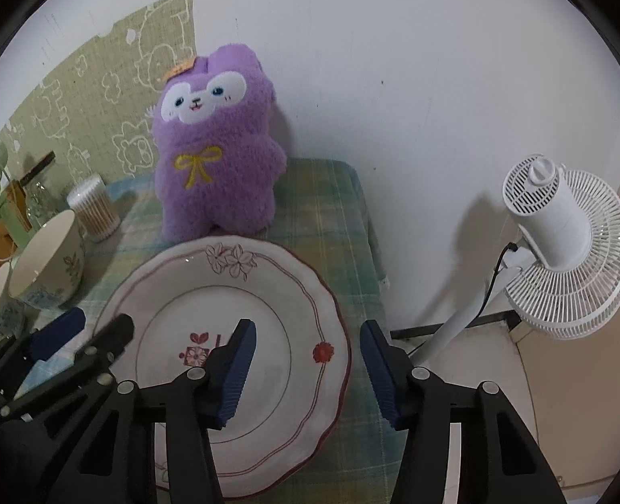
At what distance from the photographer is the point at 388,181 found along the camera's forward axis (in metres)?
0.363

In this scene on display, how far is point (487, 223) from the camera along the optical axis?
426 mm

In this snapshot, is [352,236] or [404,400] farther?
[352,236]

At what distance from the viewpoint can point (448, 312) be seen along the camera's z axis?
2.348ft

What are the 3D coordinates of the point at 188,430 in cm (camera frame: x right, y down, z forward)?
(-3.4, 4.9, 4.9)

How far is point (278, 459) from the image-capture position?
8.3 cm

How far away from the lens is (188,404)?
59mm

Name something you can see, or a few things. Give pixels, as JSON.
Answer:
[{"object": "white fan", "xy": [566, 249]}]

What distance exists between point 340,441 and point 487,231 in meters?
0.525

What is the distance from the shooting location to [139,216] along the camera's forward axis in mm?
263

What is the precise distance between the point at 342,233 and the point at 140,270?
175 millimetres

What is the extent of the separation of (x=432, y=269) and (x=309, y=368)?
1.653 feet

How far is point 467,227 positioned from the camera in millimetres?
437

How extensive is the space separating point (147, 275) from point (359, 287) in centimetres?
16.3

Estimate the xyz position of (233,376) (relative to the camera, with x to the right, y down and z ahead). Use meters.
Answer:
(-0.029, 0.047, 0.081)

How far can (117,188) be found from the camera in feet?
1.010

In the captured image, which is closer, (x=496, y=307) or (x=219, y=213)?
(x=219, y=213)

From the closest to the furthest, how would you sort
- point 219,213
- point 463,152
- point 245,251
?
point 245,251 → point 219,213 → point 463,152
